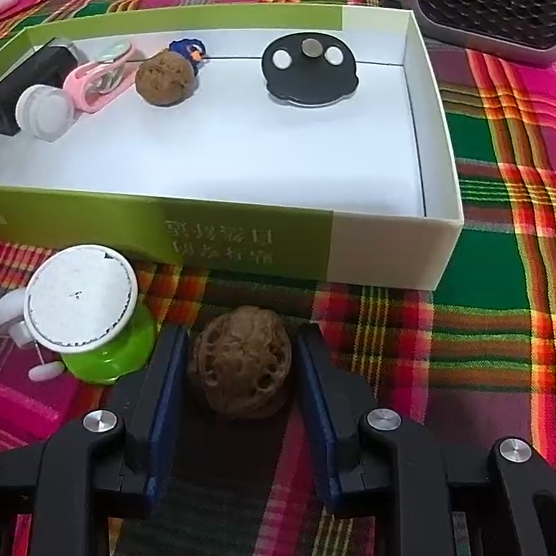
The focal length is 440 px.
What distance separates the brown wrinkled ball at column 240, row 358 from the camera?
10.1 cm
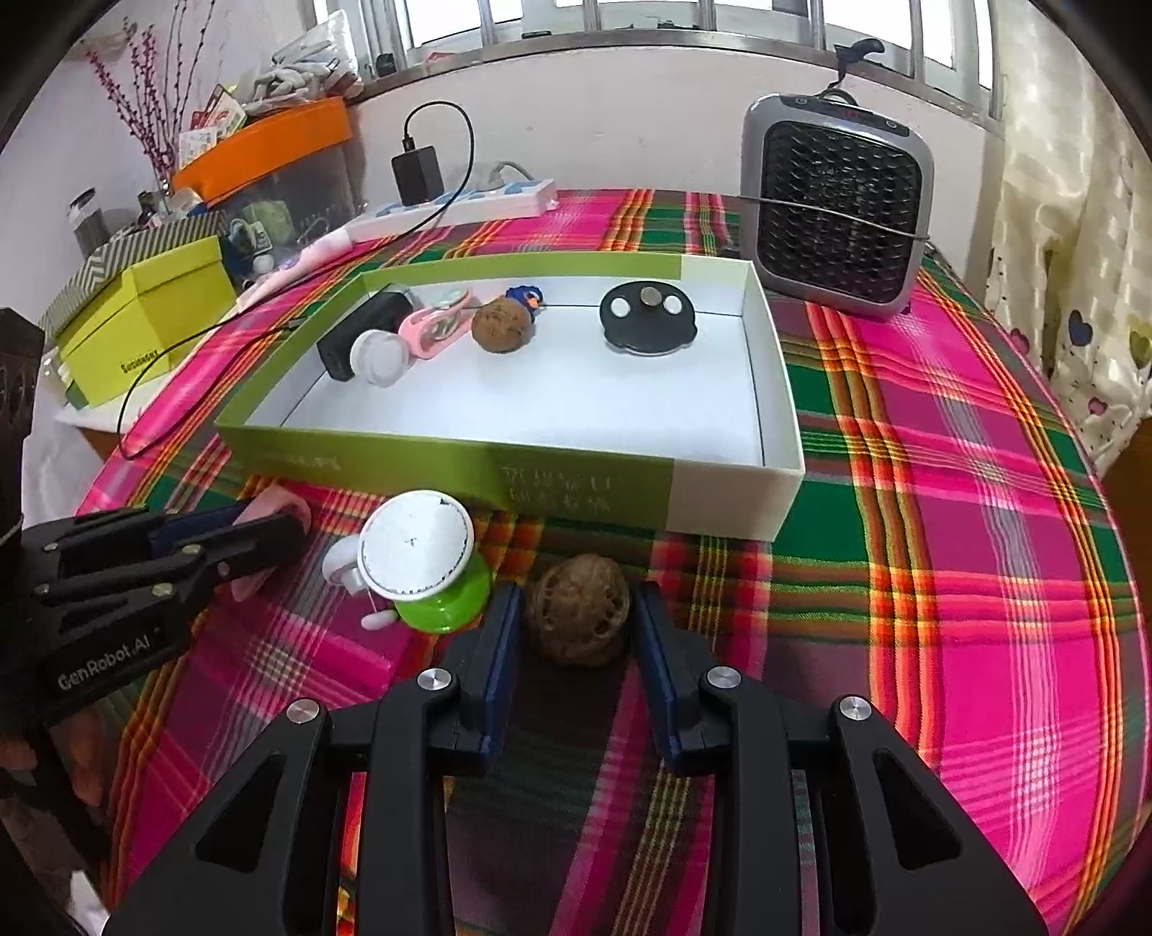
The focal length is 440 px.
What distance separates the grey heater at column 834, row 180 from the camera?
16.6 cm
